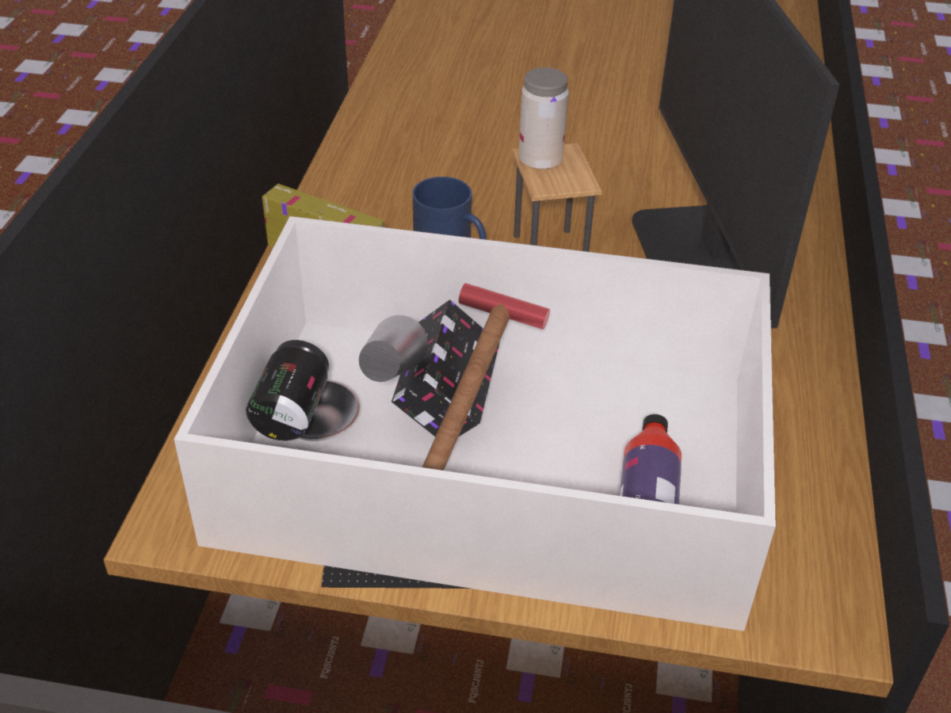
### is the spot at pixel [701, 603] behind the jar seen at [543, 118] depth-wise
no

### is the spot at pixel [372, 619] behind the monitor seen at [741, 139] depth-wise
yes

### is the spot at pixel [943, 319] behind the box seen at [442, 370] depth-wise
yes

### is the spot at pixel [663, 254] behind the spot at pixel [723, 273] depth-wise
yes

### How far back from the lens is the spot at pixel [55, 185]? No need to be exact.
about 5ft

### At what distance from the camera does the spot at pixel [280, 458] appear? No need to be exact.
about 4ft

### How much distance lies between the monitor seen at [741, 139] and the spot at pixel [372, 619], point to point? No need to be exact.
about 4ft

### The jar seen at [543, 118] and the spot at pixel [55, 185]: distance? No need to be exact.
about 2ft

